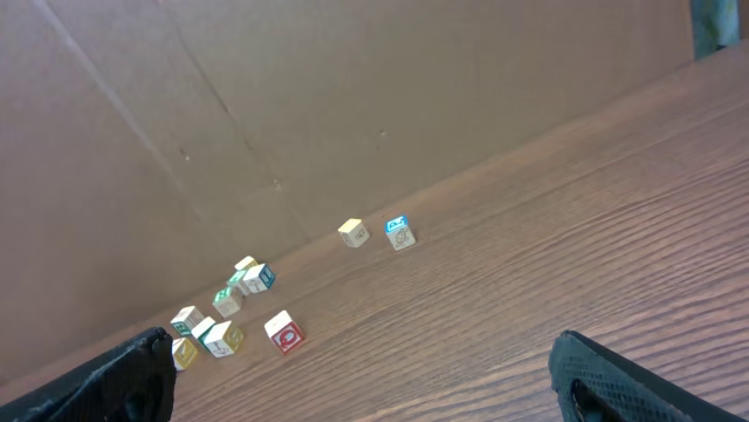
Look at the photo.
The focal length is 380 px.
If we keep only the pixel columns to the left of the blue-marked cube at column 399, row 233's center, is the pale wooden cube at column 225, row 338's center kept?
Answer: yes
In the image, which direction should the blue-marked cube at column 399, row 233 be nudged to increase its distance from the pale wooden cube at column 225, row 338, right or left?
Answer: right
